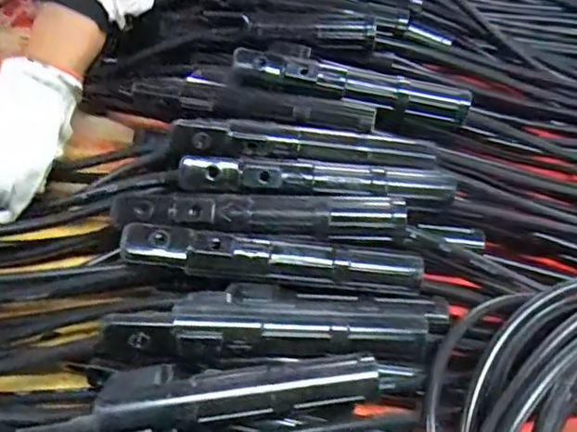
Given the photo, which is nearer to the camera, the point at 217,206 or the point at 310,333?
the point at 310,333

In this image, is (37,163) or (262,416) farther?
(37,163)

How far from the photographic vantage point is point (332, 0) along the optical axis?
551 mm

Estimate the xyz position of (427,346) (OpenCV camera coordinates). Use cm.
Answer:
(8.7, 8.2, 37.7)

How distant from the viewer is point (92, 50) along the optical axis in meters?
0.530

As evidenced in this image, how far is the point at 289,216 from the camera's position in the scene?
0.395m

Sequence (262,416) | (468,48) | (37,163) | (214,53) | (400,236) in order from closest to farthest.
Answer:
1. (262,416)
2. (400,236)
3. (37,163)
4. (214,53)
5. (468,48)

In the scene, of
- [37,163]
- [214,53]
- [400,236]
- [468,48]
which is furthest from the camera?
[468,48]

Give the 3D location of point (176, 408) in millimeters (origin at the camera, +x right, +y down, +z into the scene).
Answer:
(-60, 103, 321)

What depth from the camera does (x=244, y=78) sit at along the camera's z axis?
478mm

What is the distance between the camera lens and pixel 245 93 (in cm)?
48.0

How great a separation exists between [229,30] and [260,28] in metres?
0.028

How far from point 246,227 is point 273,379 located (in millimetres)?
105

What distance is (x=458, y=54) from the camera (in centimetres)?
60.3

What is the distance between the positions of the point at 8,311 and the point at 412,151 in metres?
0.302

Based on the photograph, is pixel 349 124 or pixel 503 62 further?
pixel 503 62

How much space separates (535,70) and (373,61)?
0.599ft

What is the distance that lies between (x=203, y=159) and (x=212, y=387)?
0.531 ft

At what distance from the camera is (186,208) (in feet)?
1.310

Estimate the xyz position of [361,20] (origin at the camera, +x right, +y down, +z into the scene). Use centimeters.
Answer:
(6.6, -17.7, 54.4)

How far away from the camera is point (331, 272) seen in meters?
0.389

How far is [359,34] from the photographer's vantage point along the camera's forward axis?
0.544 metres

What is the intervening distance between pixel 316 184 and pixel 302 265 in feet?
0.206
